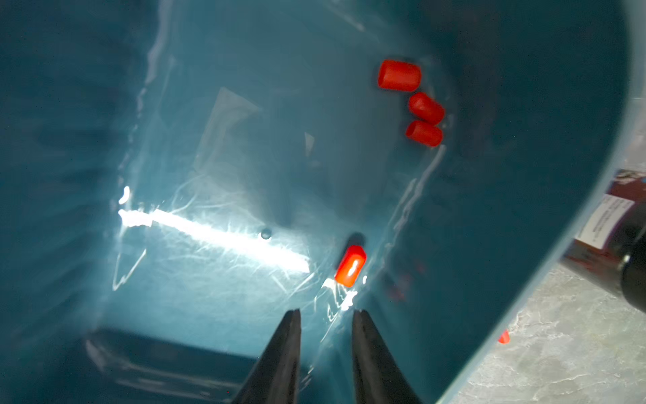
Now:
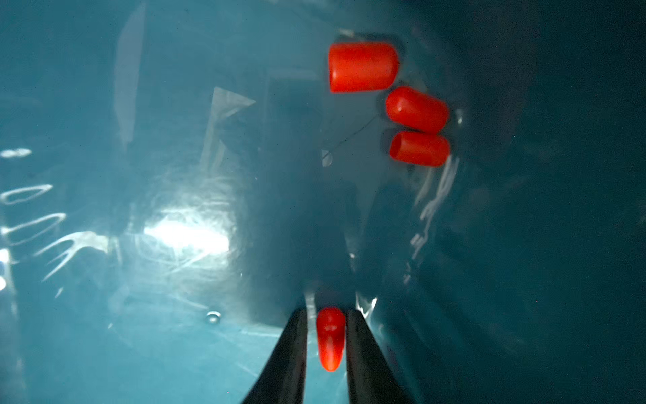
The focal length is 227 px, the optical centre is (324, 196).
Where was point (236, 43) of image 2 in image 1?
[323, 50]
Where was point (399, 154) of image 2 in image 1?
[412, 134]
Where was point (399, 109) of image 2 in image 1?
[416, 106]
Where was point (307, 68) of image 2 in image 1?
[362, 71]
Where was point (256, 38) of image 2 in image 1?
[336, 49]
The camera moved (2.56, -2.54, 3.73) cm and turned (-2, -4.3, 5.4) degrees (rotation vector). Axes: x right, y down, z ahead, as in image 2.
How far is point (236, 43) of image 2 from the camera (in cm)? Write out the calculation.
Match in image 1: (323, 50)
Lens distortion: small, but non-square pixels can throw off triangulation
Estimated depth ≈ 6.2 cm
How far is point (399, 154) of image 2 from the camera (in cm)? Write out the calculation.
Match in image 1: (412, 134)
Lens distortion: small
With the camera's turn undone = (412, 134) rotated by (2, 4.3, -5.4) degrees = (426, 114)
Parallax in y = 114 − 154 = -40 px
Pixels from centre = 114 − 196 = -82 px
Depth = (focal length × move down − pixels from centre × move ahead) ÷ parallax = (227 × (-2.54) − (-82) × 3.73) ÷ (-40) = (-576.58 − (-305.86)) ÷ (-40) = -270.72 ÷ (-40) = 6.8 cm
